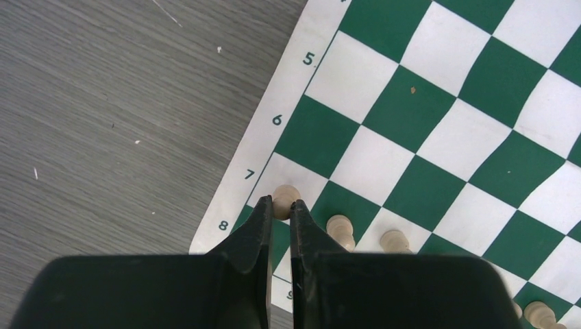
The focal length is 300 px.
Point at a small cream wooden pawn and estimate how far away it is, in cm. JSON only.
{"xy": [340, 227], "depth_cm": 17.6}
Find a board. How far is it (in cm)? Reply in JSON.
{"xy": [414, 125], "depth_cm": 16.7}
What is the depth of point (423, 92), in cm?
16.2
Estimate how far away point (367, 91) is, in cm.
16.3
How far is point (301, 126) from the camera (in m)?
0.17
